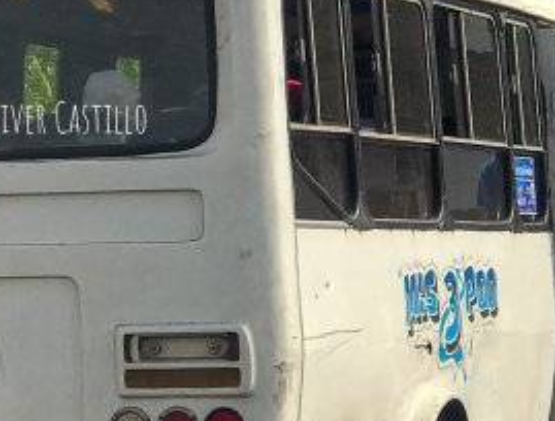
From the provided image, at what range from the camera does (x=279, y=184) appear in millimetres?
8248

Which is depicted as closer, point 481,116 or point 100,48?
point 100,48

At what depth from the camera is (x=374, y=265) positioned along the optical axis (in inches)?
361

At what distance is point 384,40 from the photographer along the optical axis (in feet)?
31.2

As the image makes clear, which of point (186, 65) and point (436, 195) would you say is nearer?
point (186, 65)

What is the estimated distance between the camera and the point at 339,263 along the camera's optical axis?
8.77 m

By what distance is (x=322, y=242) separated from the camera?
863 centimetres

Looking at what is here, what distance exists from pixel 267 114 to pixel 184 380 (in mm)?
944

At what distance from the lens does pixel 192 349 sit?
8.12m

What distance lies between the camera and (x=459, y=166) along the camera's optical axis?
10.4 metres

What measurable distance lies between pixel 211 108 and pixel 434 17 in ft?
6.80

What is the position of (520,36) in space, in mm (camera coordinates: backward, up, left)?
(-11412, 811, -1130)

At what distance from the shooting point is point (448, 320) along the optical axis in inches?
397

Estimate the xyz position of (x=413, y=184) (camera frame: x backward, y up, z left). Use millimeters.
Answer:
(-9797, 103, -543)

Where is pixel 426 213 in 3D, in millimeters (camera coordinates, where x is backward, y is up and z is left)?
(-9896, -12, -598)

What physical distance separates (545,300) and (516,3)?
1.38 metres

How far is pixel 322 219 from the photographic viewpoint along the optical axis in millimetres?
8674

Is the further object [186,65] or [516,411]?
[516,411]

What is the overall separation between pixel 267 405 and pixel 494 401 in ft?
9.03

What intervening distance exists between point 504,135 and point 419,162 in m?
1.17

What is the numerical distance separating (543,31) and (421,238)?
7.62ft
